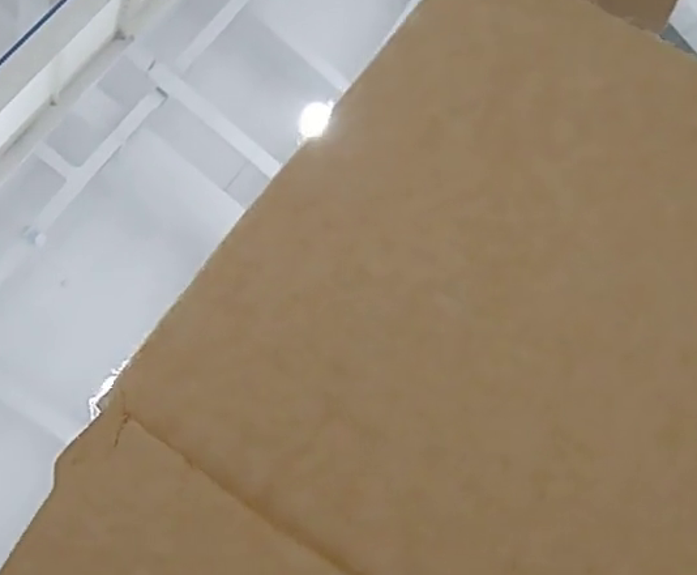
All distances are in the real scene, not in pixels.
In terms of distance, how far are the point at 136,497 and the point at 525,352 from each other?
0.117 ft

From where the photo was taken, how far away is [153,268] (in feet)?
11.081

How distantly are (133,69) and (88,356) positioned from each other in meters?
1.618

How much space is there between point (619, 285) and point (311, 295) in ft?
0.092

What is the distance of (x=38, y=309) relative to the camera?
3.101 metres

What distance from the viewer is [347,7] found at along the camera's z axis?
4063 mm

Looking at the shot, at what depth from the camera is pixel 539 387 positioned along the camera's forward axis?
0.056m

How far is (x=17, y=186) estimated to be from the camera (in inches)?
124.35

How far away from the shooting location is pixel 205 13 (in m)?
3.692

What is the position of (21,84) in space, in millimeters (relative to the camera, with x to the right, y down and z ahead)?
(-1514, -938, 2792)

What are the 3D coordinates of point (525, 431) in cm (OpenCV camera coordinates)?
(1.4, 1.2, 5.4)

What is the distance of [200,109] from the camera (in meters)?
3.606

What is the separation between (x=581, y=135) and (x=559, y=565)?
0.132 ft

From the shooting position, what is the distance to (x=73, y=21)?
2.946 m

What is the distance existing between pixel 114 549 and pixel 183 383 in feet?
0.049

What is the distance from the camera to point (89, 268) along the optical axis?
3.248 metres

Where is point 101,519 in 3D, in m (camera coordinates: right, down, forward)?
(-0.021, 0.019, 0.049)
